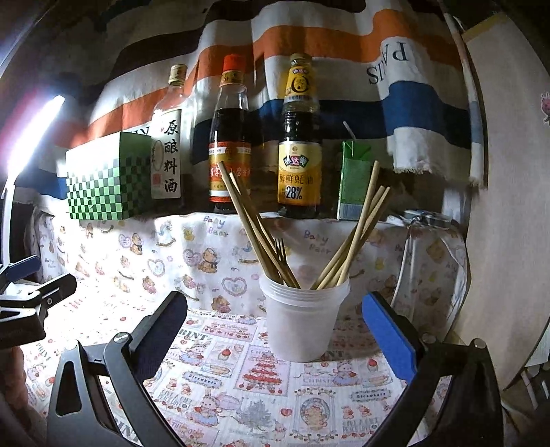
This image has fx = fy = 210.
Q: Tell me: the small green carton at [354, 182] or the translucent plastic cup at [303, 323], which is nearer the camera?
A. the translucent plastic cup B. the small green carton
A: A. the translucent plastic cup
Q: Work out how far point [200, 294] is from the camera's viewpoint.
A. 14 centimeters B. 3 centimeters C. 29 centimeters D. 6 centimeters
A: C. 29 centimeters
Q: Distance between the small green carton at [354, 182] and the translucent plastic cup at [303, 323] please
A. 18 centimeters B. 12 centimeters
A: A. 18 centimeters
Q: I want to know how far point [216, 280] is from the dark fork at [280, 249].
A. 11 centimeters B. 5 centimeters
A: A. 11 centimeters
